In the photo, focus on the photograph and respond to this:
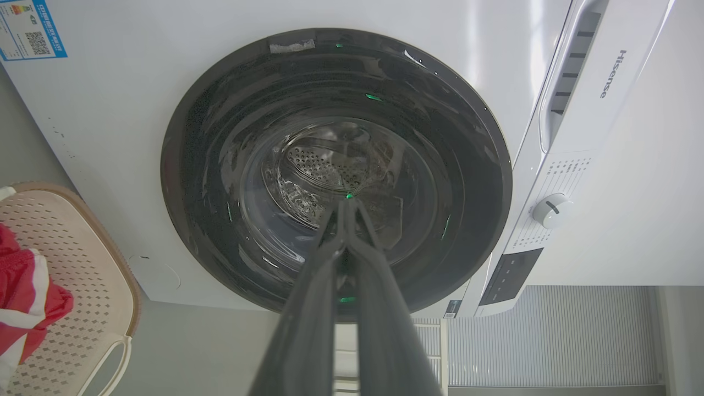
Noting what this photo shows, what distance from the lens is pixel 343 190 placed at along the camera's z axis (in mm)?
473

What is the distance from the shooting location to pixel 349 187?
467 mm
